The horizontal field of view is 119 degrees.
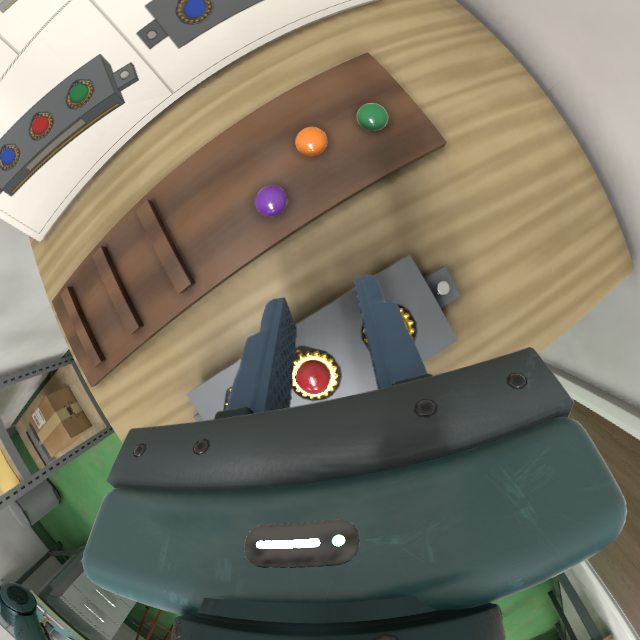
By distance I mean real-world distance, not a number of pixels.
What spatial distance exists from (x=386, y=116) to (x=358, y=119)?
0.020 m

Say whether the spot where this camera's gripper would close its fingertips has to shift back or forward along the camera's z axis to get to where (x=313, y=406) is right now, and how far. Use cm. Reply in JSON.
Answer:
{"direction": "back", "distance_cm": 8.6}

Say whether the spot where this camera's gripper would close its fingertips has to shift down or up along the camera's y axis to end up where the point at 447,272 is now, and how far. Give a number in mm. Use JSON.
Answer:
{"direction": "up", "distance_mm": 25}

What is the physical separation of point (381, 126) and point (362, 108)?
19 millimetres

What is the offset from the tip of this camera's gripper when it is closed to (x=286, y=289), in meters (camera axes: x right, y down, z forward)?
(-0.025, -0.014, 0.061)

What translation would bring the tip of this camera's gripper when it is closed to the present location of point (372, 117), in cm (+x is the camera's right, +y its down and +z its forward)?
(3.3, -12.9, 2.3)

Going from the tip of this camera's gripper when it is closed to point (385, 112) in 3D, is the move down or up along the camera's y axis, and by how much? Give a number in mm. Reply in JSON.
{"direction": "up", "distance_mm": 135}

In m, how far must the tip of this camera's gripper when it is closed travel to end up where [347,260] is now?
0.066

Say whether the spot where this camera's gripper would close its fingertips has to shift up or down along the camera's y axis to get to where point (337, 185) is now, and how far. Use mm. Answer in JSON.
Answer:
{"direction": "up", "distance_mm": 83}

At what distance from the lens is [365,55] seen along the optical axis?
17.6 centimetres

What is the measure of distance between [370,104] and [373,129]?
19mm

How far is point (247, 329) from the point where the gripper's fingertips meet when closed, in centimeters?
8.8

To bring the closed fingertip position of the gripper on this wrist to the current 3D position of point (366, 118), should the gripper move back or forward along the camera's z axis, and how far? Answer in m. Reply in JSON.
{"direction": "forward", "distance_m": 0.024}

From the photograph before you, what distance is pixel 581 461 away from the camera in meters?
0.034

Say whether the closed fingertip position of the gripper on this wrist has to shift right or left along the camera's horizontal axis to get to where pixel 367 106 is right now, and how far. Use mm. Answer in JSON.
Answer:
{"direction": "right", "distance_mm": 31}

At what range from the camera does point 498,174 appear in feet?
0.614

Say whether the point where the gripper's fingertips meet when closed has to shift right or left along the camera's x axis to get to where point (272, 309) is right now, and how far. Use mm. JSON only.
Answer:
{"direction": "left", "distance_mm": 24}

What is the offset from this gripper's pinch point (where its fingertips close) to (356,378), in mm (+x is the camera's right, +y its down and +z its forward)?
(21, 45, 39)

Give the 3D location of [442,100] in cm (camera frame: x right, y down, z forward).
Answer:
(9.5, -17.0, 18.3)

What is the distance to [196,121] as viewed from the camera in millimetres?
203
